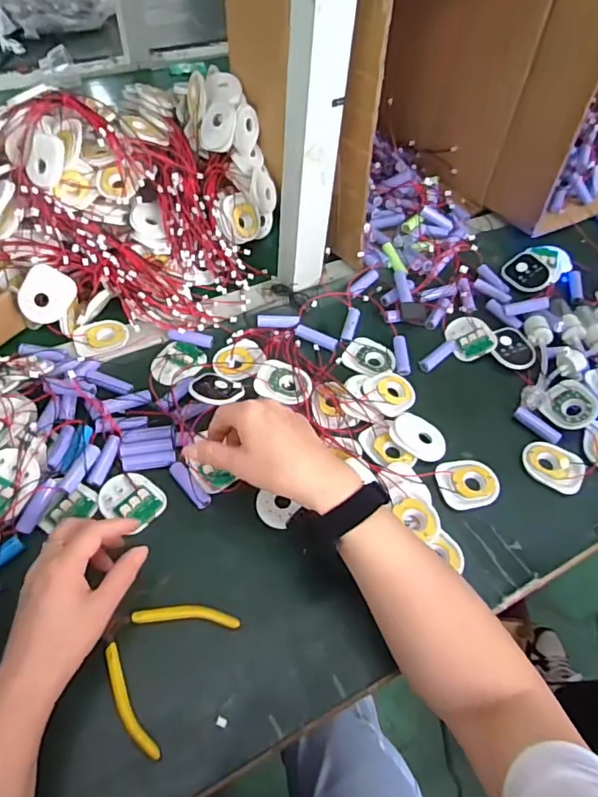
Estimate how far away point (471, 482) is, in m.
0.503
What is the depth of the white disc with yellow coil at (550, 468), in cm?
52.2
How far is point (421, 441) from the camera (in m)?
0.525
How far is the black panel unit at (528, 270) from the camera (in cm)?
69.0
